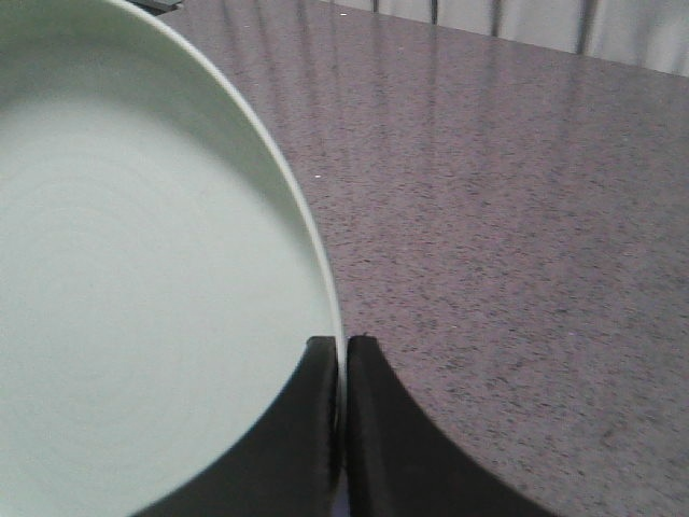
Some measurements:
Of pixel column 325, row 127 and pixel column 130, row 154, nearest the camera position is pixel column 130, row 154.
The estimated distance from the plate seen at column 140, row 269 to pixel column 180, row 443 is 48mm.
Of pixel column 300, row 313 and pixel column 547, row 331, the lower depth value goes to pixel column 300, row 313.
The plate seen at column 140, row 269 is at a depth of 147mm.
Between pixel column 652, row 317 and pixel column 229, row 338, the greater distance from the camera belongs to pixel column 652, row 317.
In this image, the depth of pixel column 180, row 443 is roughly 143mm.
The real-world distance between pixel column 130, row 154 and pixel column 325, row 127 is approximately 516mm.
The Euclidean distance from pixel column 300, row 313 to pixel column 547, row 331 measures 291mm.
